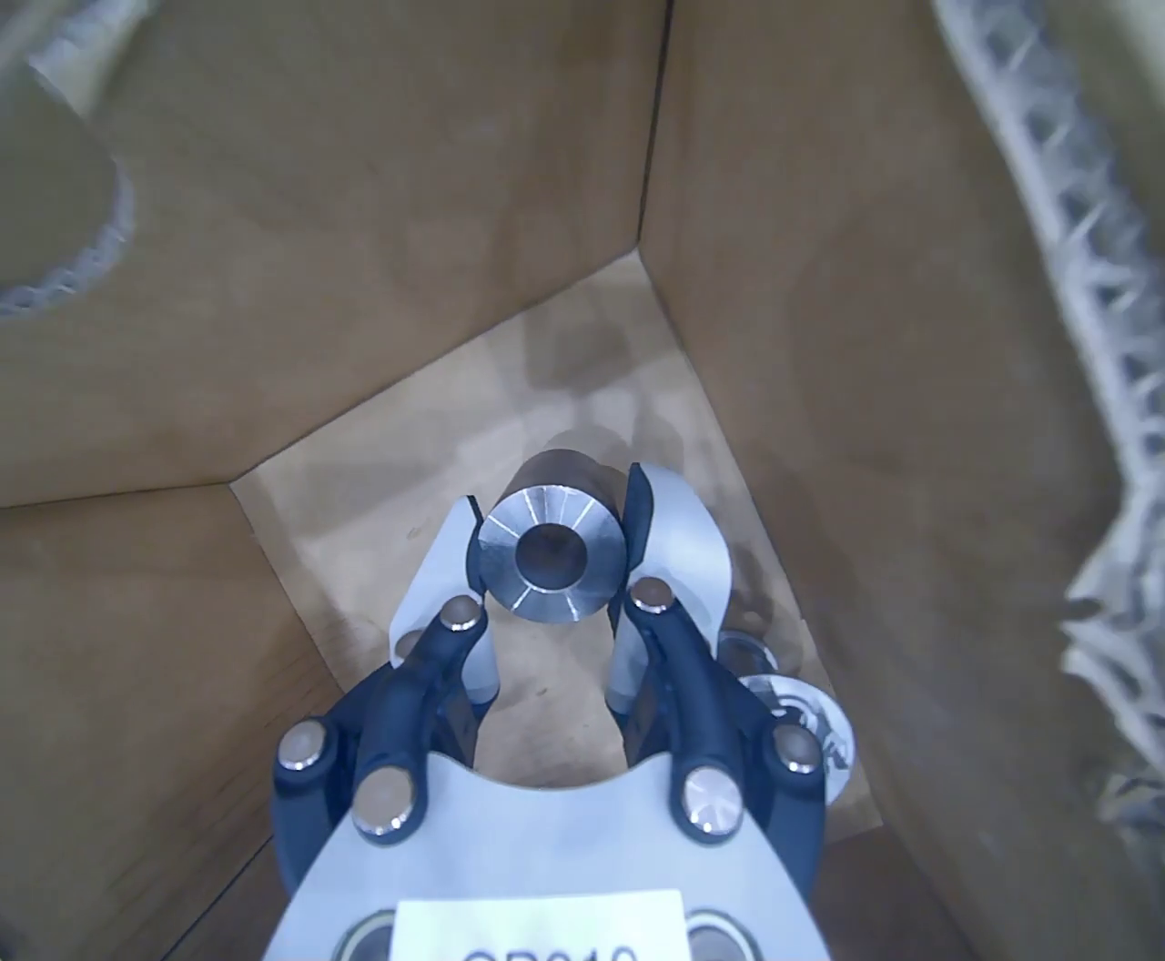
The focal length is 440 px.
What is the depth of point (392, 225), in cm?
9.7
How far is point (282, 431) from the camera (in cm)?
17.9
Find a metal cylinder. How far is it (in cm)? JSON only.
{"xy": [552, 541], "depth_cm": 10.7}
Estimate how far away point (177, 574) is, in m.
0.169
